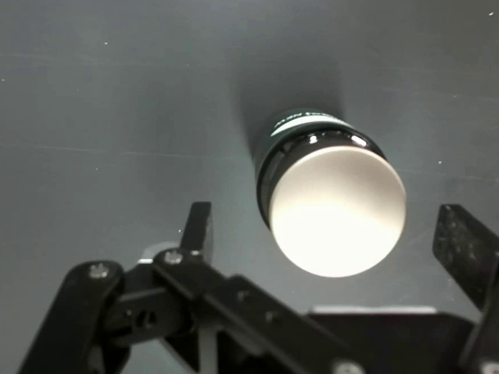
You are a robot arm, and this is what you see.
(1) Jaw opening for the round cap?
A: 33 centimetres
B: 5 centimetres
C: 18 centimetres
D: 10 centimetres
Solution: B
